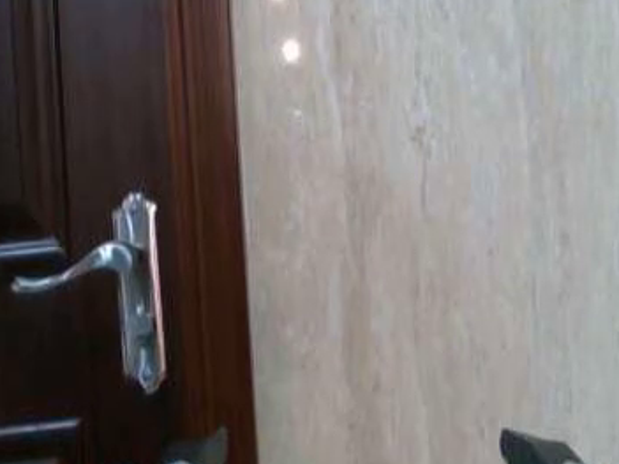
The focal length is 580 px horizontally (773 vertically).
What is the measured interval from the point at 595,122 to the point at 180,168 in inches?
13.66

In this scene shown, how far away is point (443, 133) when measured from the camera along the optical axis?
47.9 centimetres

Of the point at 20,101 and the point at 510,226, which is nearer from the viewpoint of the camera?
the point at 510,226

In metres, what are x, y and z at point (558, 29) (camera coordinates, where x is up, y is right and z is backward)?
(0.129, 0.212, -0.479)

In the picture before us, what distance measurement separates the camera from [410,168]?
478 mm

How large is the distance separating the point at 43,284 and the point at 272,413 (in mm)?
236

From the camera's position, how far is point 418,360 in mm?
473

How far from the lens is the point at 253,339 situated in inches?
18.82

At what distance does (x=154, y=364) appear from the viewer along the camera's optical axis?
57.4cm

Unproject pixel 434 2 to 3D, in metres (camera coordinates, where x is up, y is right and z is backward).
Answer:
(0.144, 0.106, -0.483)

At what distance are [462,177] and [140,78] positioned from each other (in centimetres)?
32.3

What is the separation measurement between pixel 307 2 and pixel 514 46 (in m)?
0.176

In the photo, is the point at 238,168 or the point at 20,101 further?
the point at 20,101

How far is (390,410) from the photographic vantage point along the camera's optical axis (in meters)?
0.472

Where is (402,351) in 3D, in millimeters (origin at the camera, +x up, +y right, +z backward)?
(-75, 79, -473)

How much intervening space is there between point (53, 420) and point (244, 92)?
1.048ft

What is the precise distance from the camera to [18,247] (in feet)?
1.912

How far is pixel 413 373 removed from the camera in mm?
472

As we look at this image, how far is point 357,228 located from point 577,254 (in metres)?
0.187

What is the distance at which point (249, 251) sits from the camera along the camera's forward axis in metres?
0.481

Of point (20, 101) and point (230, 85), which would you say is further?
point (20, 101)
